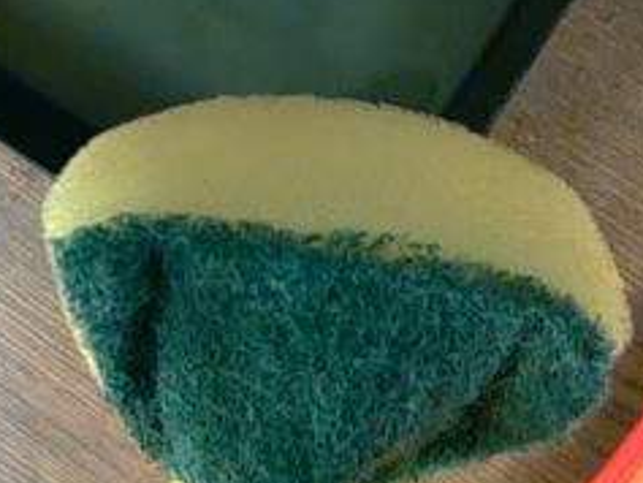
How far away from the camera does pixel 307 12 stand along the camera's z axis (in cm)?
23.6

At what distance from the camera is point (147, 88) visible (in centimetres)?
24.3

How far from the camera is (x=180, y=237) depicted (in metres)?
0.069

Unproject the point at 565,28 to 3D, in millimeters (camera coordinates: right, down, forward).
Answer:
(64, -56, 234)

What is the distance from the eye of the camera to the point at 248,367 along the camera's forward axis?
72mm

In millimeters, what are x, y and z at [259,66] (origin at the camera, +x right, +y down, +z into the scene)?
(-17, -48, 240)

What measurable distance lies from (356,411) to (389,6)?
17.9cm

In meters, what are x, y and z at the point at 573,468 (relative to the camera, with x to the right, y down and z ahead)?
(0.070, 0.063, 0.251)

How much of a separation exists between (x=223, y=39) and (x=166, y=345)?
179 mm

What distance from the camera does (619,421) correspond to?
248 mm

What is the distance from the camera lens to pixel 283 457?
0.243 ft

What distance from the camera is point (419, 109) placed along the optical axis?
238 mm

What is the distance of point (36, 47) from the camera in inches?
9.59

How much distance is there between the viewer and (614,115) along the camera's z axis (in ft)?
0.774
